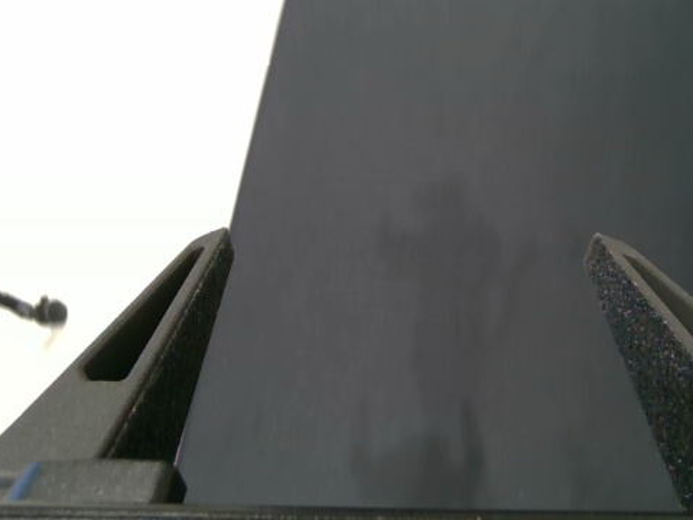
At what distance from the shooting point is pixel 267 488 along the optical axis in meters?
0.485

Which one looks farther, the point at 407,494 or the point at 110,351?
the point at 407,494

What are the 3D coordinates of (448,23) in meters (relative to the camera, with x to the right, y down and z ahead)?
(0.139, -0.321, 0.628)

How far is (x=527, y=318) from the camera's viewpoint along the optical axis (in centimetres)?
49.1

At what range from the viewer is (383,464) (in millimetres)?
473

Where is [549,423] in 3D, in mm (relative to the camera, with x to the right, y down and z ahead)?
(203, 164, 457)

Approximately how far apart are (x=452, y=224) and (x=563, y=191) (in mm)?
134

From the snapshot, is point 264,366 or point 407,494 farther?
point 264,366

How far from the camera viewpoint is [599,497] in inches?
16.91

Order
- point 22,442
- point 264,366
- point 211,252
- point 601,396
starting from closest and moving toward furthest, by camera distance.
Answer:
point 22,442 < point 211,252 < point 601,396 < point 264,366

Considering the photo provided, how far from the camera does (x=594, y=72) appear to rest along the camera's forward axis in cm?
56.9

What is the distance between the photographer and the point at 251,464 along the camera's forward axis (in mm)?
495

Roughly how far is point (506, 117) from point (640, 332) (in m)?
0.525

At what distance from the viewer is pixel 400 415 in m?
0.484

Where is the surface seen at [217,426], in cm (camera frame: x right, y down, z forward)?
(-13.9, 18.1, 51.3)

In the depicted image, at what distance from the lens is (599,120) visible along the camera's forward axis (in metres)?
0.547

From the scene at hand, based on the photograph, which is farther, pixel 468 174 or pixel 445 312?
pixel 468 174

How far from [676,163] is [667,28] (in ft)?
0.645

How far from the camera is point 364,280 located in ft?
1.754

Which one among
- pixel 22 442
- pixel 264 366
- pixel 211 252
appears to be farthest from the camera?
pixel 264 366

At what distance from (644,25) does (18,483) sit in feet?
2.449

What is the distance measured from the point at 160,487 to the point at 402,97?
0.596 metres

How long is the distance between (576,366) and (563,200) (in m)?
0.187
